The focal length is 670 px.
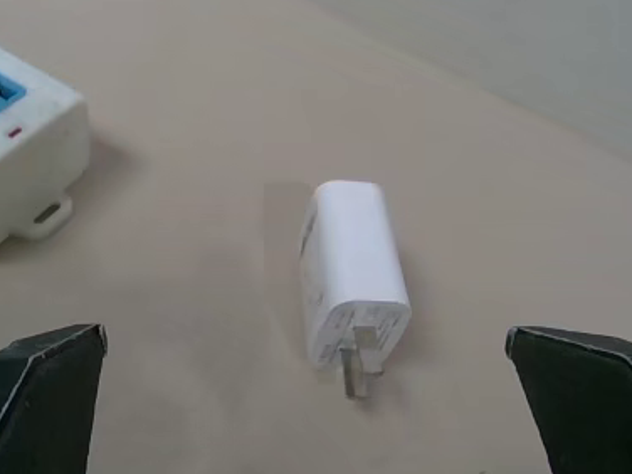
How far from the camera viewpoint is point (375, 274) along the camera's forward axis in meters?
0.188

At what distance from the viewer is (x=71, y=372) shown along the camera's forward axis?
0.277ft

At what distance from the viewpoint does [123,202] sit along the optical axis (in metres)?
0.235

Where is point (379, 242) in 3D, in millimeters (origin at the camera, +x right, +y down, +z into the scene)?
(18, 2, 197)

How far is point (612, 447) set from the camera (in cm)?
7.9

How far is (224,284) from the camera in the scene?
0.732ft

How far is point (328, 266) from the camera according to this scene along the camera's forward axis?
7.57 inches

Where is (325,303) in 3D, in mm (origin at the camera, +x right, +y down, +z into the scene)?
(2, 19, 189)

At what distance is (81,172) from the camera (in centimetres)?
23.0

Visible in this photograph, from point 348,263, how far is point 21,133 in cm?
10.5

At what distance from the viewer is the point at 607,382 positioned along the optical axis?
0.081 meters

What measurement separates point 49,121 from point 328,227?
0.092 m

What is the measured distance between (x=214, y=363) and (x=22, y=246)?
0.074 meters

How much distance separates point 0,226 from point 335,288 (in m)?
0.106

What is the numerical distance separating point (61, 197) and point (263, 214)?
0.072 meters

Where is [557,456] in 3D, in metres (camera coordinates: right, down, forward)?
(0.032, 0.030, 0.092)

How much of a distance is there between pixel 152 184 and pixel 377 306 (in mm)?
106

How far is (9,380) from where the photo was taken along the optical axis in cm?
6.9
